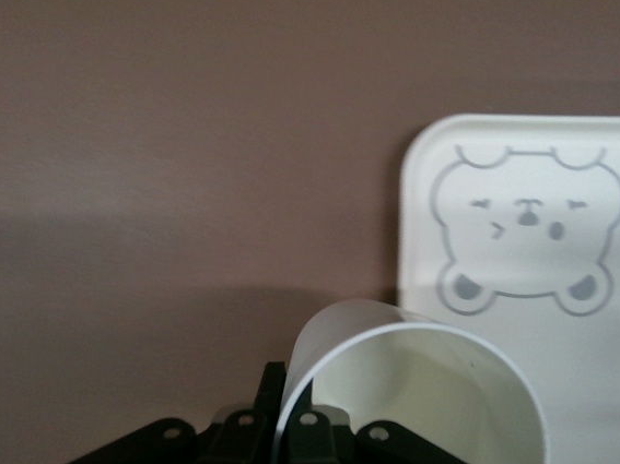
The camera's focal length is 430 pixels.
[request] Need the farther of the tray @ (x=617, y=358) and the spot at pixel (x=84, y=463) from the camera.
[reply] The tray @ (x=617, y=358)
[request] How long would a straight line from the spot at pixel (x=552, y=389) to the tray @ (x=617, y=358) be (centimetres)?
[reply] About 3.9 centimeters
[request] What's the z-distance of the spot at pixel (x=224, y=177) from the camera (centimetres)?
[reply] About 22.7 centimeters
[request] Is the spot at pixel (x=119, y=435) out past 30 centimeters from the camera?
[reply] No
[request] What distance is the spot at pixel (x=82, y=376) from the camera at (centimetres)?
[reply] About 23.2 centimeters
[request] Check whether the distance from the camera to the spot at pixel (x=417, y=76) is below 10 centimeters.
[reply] No
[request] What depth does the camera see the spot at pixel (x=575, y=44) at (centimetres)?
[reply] About 22.2 centimeters
